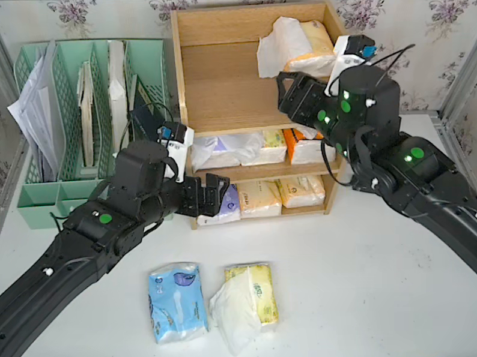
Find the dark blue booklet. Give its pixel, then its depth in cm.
(148, 126), 103.4 cm
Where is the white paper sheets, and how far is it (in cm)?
(46, 135), 91.1 cm
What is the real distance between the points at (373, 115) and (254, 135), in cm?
36.7
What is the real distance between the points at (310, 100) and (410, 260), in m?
0.543
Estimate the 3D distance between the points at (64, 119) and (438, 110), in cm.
102.7
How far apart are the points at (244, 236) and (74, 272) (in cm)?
54.3
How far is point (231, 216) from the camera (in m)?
0.959
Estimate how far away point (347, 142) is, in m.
0.557
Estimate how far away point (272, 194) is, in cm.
98.5
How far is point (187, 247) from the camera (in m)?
1.022
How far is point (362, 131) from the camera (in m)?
0.531
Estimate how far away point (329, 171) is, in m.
0.618
